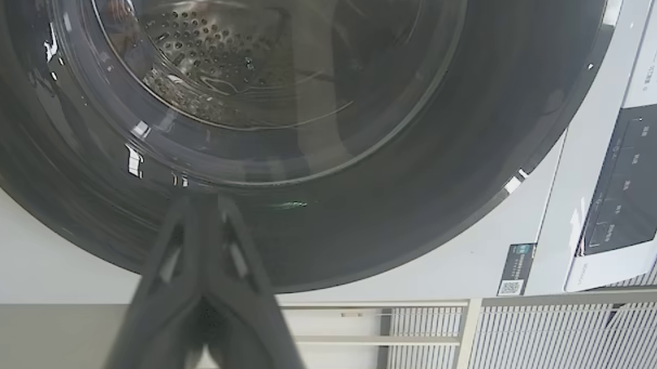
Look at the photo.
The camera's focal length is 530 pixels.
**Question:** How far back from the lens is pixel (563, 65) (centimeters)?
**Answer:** 39 cm

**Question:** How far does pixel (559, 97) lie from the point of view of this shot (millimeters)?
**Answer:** 399 mm

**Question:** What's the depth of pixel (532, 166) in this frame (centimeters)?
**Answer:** 44 cm

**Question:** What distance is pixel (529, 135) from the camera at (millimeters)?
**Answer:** 415 mm

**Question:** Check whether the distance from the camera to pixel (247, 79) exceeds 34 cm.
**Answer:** yes

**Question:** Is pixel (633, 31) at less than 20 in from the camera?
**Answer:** yes

